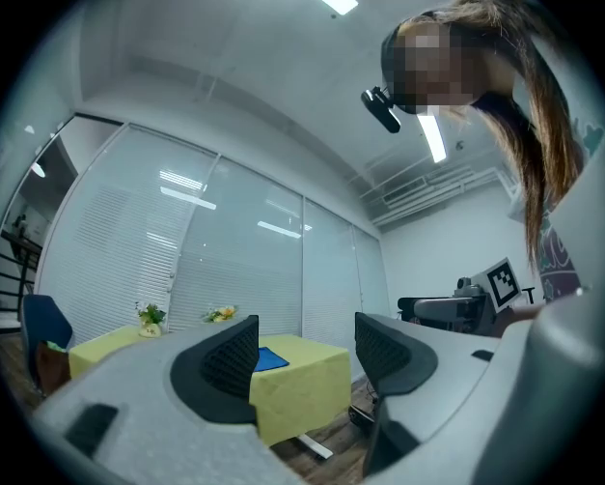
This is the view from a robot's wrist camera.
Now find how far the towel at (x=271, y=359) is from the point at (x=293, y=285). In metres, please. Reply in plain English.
0.81 m or so.

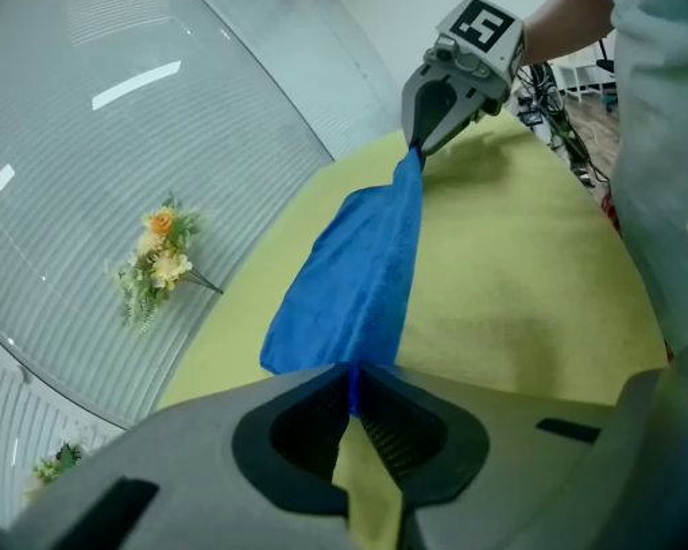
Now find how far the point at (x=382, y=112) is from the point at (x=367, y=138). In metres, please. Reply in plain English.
0.54 m or so.

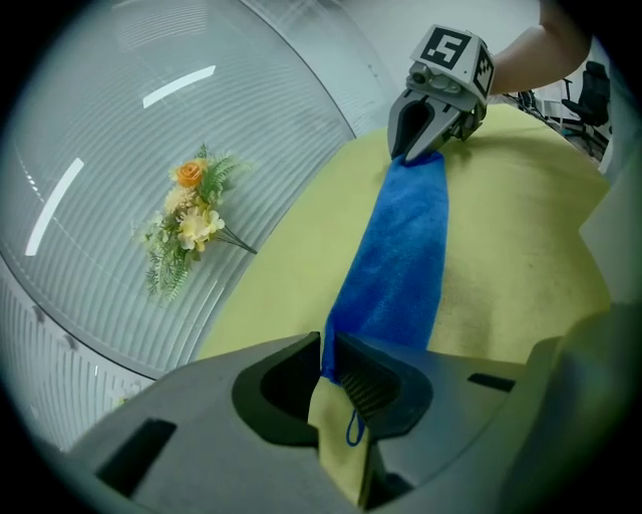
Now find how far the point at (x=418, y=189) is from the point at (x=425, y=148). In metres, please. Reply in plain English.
0.06 m or so.

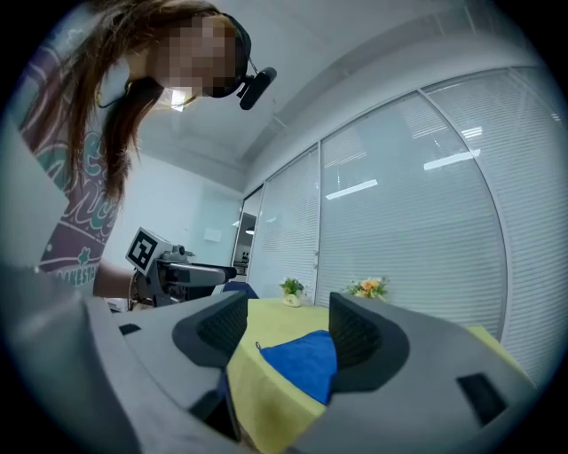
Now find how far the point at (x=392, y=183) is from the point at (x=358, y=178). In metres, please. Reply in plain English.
0.24 m or so.

